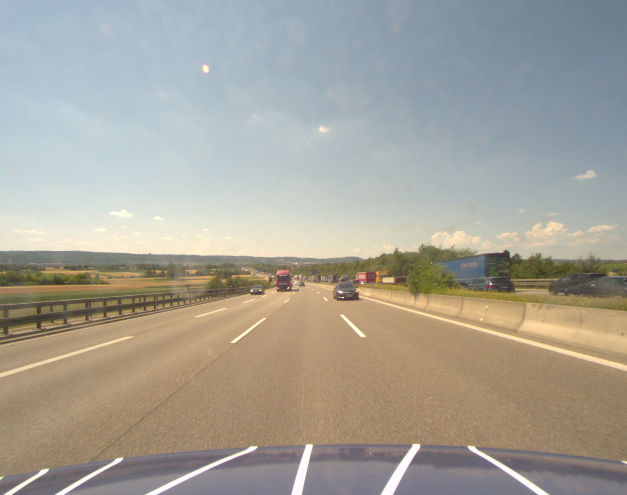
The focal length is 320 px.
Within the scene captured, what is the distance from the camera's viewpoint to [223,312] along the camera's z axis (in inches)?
768

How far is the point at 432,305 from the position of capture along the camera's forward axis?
48.3 ft

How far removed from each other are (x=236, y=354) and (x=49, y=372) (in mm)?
3880

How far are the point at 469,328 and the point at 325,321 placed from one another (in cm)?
550

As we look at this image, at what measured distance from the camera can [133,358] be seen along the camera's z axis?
7414 millimetres

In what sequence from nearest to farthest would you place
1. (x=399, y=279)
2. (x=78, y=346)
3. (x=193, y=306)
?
1. (x=78, y=346)
2. (x=193, y=306)
3. (x=399, y=279)

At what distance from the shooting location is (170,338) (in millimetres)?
10108

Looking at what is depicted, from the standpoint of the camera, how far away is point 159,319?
16340 mm

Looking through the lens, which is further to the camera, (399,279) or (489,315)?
(399,279)

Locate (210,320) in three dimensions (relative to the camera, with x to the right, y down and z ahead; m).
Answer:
(-5.04, 3.58, 15.05)

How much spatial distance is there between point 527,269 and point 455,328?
131 feet

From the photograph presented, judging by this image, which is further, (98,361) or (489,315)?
(489,315)

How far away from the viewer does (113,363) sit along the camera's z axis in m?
6.88

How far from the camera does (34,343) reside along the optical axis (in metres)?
10.2

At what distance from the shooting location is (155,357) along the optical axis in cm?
746

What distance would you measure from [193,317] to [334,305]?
8914 millimetres

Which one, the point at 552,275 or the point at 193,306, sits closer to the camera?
the point at 193,306

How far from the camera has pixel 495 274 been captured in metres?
31.5

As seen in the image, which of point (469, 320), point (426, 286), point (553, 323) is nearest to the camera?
point (553, 323)

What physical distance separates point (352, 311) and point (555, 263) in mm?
35862

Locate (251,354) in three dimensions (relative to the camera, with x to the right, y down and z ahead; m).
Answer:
(-1.50, 2.60, 7.34)

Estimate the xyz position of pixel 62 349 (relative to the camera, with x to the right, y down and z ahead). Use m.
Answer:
(-7.37, 3.00, 8.86)

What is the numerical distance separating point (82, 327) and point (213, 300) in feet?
60.9
